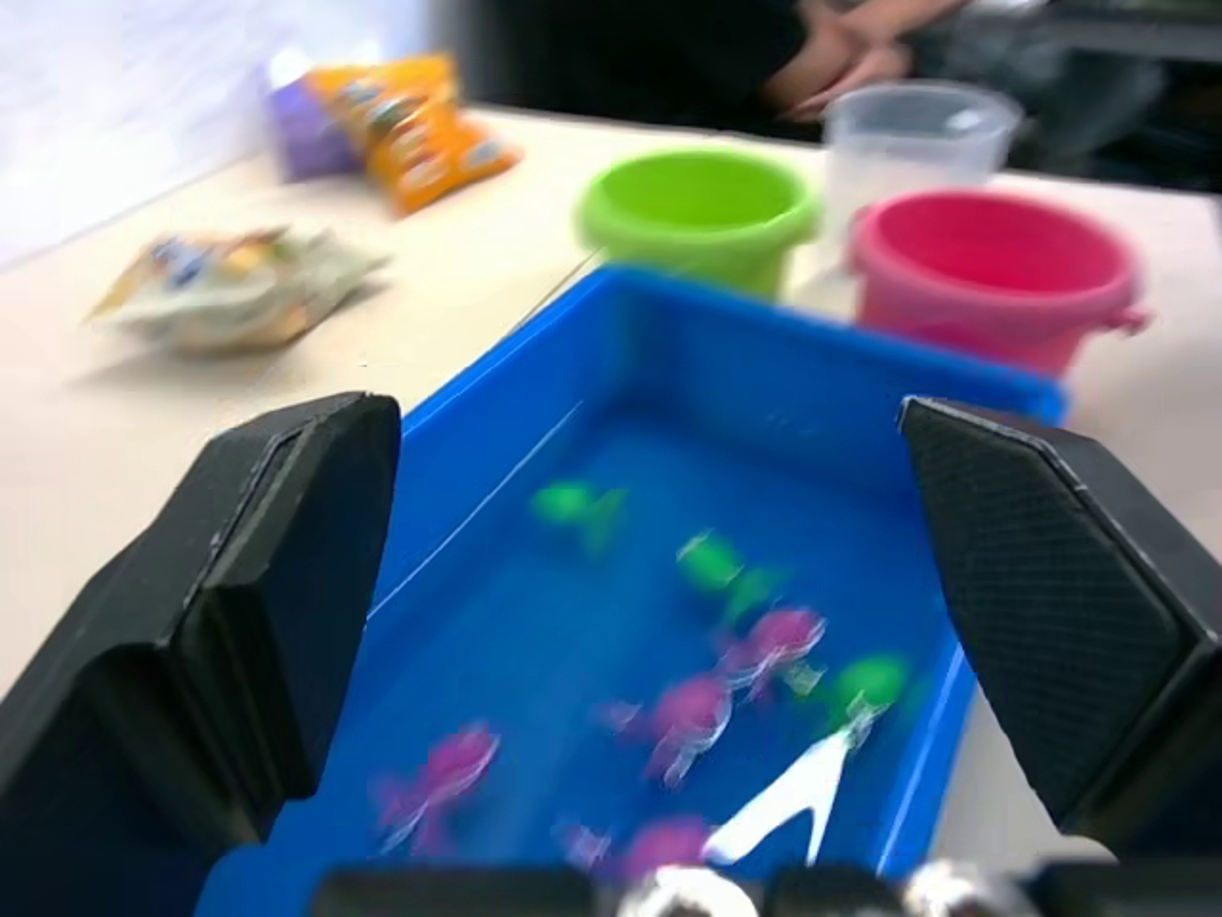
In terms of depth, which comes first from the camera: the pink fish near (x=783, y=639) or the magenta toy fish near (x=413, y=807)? the magenta toy fish
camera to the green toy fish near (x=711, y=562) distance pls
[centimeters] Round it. about 28 cm
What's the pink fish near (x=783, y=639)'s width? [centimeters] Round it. about 2 cm
